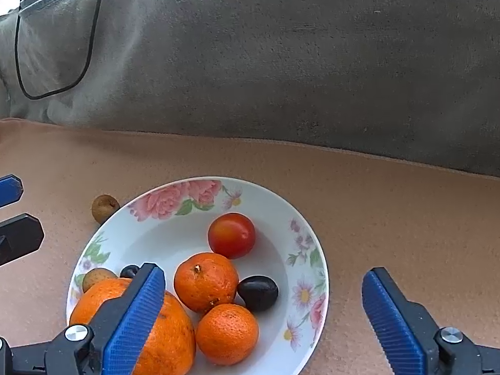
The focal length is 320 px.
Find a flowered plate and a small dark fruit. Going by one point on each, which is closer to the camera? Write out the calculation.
Flowered plate: pixel (163, 227), depth ~ 23.5 cm
Small dark fruit: pixel (257, 290), depth ~ 18.4 cm
Comparison: 18.4 < 23.5
Answer: small dark fruit
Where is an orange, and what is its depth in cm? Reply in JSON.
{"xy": [228, 329], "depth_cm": 15.4}
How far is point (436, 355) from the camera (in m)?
0.063
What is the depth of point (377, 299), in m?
0.096
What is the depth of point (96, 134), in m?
0.361
